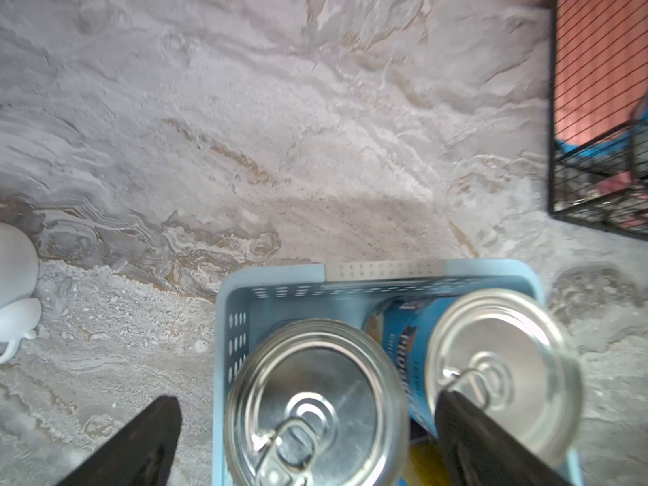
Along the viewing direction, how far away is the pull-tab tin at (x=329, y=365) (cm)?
12.9 cm.
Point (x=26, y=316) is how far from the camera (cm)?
19.6 cm.
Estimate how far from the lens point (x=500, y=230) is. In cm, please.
28.1 cm.
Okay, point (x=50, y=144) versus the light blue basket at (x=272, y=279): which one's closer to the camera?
The light blue basket at (x=272, y=279).
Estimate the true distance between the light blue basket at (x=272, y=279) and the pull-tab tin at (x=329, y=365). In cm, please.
5.8 cm.
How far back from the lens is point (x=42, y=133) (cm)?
23.3 cm.
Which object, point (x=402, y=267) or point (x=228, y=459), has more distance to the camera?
Point (x=402, y=267).
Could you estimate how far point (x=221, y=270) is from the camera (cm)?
23.4 cm.
